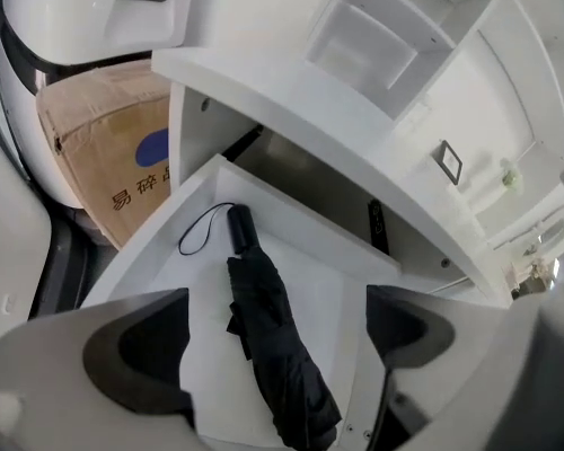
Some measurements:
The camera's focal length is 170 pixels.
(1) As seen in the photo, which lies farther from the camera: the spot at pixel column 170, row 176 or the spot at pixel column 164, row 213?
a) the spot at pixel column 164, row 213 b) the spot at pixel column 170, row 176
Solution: b
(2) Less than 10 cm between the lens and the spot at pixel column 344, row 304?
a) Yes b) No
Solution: b
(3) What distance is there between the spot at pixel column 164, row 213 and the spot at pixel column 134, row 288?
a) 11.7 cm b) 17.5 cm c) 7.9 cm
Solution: c
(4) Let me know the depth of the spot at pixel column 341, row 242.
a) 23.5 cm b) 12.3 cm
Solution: a
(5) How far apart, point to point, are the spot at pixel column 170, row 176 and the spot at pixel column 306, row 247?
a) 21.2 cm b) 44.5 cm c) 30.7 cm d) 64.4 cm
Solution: a
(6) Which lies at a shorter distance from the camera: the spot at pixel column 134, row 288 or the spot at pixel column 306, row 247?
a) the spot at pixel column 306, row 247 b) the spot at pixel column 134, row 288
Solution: b
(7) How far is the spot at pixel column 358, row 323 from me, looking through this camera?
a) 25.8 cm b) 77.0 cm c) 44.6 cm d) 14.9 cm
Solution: a
